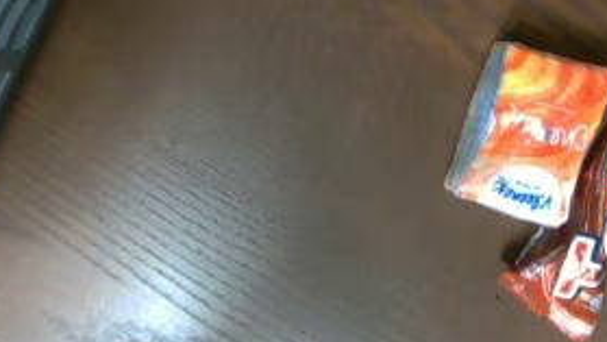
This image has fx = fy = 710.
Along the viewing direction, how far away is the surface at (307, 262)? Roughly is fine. 14 inches
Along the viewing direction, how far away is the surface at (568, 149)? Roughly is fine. 13 inches
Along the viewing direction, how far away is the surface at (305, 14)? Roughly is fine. 14 inches
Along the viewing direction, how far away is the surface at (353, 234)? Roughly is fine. 14 inches
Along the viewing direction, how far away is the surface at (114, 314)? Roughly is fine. 15 inches
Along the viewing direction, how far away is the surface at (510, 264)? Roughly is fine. 14 inches
